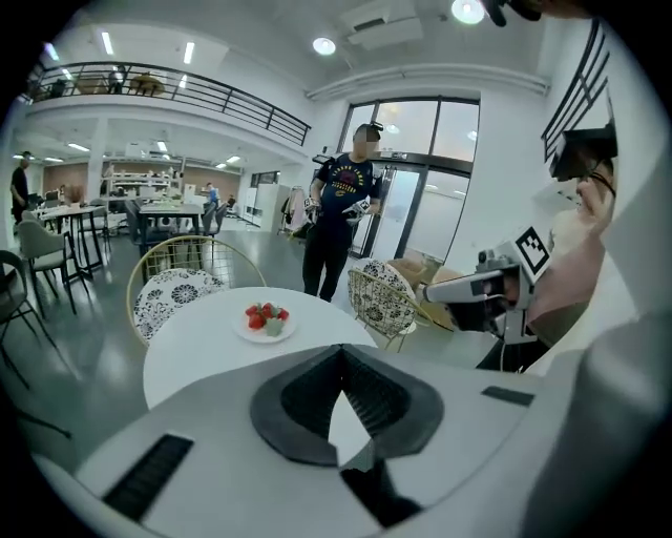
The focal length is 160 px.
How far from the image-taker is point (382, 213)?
3745mm

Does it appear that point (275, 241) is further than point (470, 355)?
Yes

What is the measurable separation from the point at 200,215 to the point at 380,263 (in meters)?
1.788

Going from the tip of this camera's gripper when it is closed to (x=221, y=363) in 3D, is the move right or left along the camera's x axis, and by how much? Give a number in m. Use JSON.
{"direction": "left", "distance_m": 0.206}

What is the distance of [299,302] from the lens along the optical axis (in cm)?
46.7

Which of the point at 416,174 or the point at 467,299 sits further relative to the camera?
the point at 416,174

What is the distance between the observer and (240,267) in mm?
2139

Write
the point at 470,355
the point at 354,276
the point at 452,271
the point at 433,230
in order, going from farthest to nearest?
the point at 433,230 → the point at 452,271 → the point at 470,355 → the point at 354,276

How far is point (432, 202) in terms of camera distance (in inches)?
119.06

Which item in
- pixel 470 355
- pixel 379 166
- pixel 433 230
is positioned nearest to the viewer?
pixel 470 355

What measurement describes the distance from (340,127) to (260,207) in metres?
3.580

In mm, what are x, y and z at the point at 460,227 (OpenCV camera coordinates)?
(2309, -750, 2564)

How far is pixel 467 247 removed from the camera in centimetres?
250.9

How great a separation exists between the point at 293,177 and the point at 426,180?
4.024m

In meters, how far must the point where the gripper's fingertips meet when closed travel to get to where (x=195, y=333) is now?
0.326

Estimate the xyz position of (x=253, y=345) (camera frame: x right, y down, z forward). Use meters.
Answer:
(-0.165, 0.152, 0.269)

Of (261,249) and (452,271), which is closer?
(452,271)

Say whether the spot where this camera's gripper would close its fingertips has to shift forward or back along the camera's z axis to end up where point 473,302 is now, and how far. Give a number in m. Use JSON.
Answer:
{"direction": "forward", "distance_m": 0.066}

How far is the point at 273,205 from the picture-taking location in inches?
178.04

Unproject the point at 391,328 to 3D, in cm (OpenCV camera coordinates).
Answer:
(24.7, 29.2, 70.9)

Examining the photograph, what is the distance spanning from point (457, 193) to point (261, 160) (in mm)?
5558

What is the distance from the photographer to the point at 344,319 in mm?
445

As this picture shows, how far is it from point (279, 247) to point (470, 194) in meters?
4.135

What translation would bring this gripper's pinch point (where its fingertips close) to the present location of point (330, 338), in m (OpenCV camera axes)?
(-0.028, 0.115, 0.242)

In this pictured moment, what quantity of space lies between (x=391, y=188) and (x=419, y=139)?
1.370 meters

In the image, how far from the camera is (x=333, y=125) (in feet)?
12.391

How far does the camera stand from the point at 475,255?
7.984 feet
